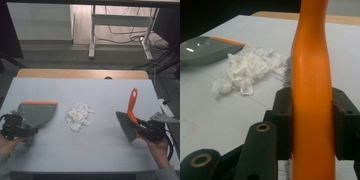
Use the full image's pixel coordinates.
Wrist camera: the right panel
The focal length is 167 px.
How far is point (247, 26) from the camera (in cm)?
54.8
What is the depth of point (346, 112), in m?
0.076
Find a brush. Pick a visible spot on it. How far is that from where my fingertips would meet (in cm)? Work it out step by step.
Where the fingertips would meet: at (307, 101), depth ~ 11.2 cm
Brush: at (312, 91), depth ~ 8.8 cm
Forward = object depth - fingertip depth = 8.8 - 11.2 = -2.4 cm
Right of the fingertips ~ 0.1 cm
Down from the fingertips ~ -0.7 cm
Total distance = sqrt(forward**2 + right**2 + down**2) = sqrt((-2.4)**2 + 0.1**2 + (-0.7)**2) = 2.5 cm
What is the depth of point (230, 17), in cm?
66.7
